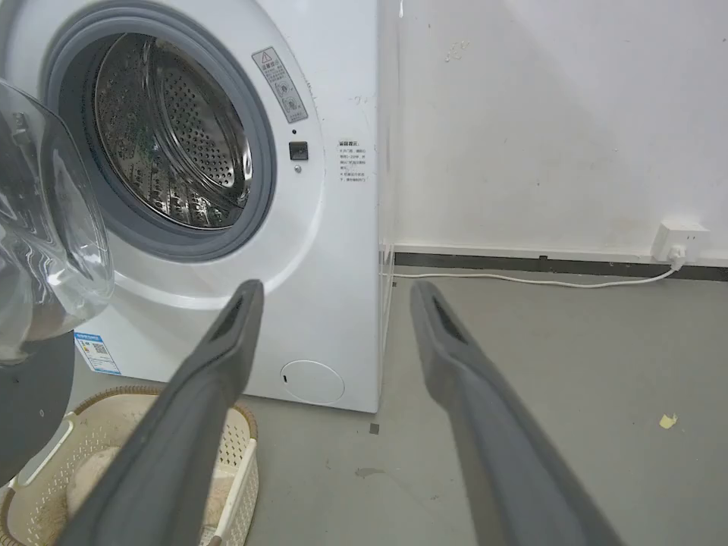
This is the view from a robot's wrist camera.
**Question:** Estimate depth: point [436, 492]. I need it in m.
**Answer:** Its depth is about 0.579 metres.

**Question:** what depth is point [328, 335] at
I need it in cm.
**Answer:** 57.3 centimetres.

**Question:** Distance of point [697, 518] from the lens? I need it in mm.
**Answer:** 541 millimetres.

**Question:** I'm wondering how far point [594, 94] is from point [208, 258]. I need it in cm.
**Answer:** Estimated: 85.7 centimetres.

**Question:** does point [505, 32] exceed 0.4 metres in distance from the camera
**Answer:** yes

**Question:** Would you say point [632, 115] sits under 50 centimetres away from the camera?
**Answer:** no

